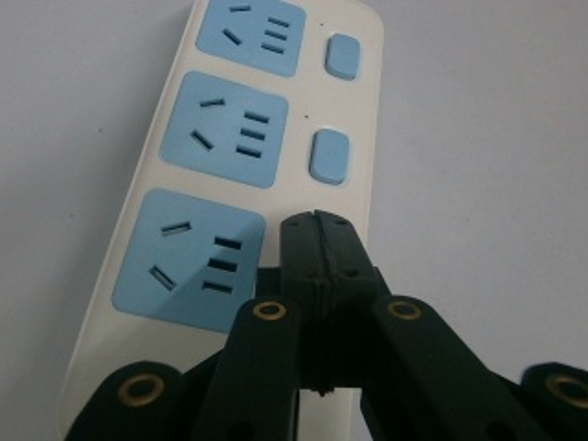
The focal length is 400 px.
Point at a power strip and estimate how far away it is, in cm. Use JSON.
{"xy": [258, 155], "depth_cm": 12.4}
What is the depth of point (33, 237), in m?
0.128
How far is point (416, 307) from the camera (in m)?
0.072
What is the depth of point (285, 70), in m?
0.135
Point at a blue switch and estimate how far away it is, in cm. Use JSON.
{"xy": [342, 63], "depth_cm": 14.0}
